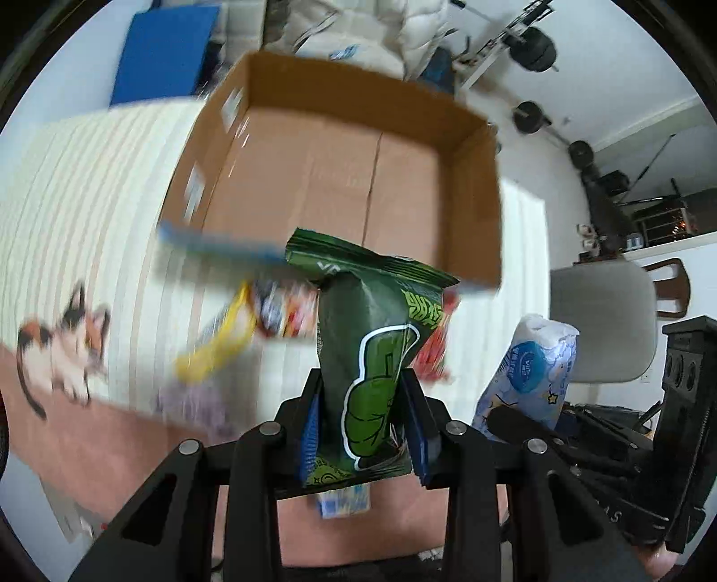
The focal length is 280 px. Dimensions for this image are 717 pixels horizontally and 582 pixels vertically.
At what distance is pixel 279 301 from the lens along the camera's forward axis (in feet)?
0.901

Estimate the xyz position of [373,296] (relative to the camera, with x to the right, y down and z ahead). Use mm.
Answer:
(4, -2, 87)

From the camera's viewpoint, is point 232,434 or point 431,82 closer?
point 232,434

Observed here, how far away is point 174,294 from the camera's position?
0.256 meters

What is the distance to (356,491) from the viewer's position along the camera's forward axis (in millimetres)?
263

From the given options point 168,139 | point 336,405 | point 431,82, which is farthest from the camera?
point 431,82

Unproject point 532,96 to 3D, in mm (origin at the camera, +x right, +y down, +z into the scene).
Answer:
(1315, -1571, 1343)

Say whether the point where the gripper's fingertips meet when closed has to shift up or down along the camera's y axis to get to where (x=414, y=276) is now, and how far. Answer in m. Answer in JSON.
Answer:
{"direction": "up", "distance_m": 0.044}

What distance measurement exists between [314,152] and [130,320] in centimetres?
30.4

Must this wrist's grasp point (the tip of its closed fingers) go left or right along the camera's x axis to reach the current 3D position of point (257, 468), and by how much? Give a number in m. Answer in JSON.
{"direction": "left", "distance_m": 0.025}

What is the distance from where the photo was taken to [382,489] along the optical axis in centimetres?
30.1

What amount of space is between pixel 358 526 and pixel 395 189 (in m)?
0.459

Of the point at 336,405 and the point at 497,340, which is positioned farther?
the point at 497,340

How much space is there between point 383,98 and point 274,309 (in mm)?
297

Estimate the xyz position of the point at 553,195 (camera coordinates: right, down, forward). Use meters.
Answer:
(1.380, -0.756, 1.508)

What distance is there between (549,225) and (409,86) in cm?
167.2

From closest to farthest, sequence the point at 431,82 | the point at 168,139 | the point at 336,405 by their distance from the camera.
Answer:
the point at 336,405, the point at 168,139, the point at 431,82

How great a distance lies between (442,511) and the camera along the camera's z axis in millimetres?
324

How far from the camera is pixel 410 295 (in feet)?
0.318

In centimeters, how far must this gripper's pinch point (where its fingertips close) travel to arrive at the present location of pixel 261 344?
18.4

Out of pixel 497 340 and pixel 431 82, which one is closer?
pixel 497 340

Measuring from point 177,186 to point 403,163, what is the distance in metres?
0.285

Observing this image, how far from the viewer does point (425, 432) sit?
0.245 feet

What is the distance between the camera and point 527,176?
1430 mm

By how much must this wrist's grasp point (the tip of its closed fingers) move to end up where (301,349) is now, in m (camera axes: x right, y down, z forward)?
(-0.063, 0.017, 0.162)

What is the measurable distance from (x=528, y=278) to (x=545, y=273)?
0.060 m

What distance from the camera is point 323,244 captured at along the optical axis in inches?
3.52
